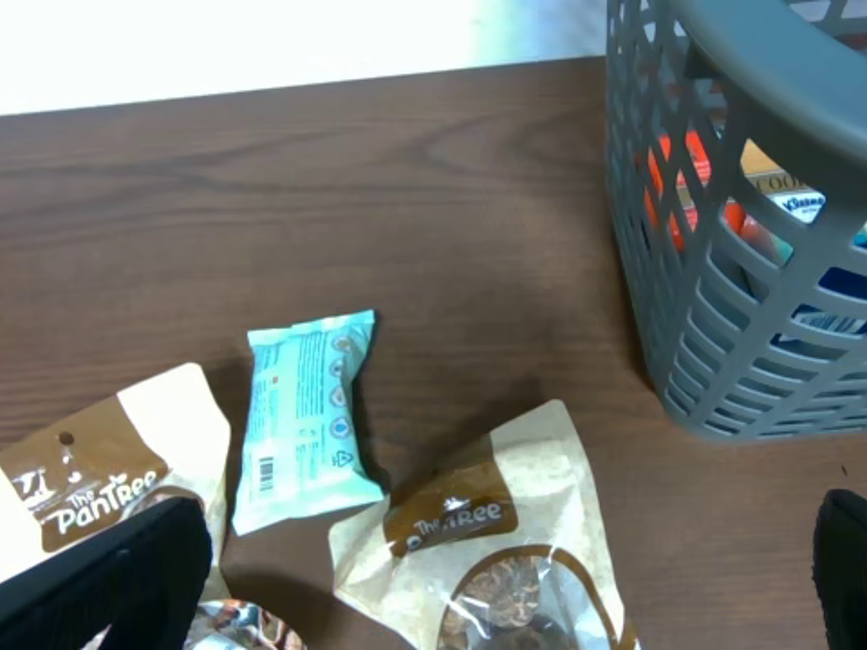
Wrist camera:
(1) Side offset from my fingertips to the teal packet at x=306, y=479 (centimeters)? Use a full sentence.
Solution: The side offset from the fingertips to the teal packet at x=306, y=479 works out to 9.9 cm left.
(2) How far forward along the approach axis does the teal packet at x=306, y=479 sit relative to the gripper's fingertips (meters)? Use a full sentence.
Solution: Along the tool axis, the teal packet at x=306, y=479 sits beyond the tool tip by 0.184 m.
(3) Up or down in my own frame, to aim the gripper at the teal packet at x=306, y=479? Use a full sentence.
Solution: In the gripper's own frame, pointing straight at the teal packet at x=306, y=479 requires the gripper to move down.
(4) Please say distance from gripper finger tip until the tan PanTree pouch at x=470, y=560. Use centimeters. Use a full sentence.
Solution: The tan PanTree pouch at x=470, y=560 is located 20.6 cm from the end effector's fingertips.
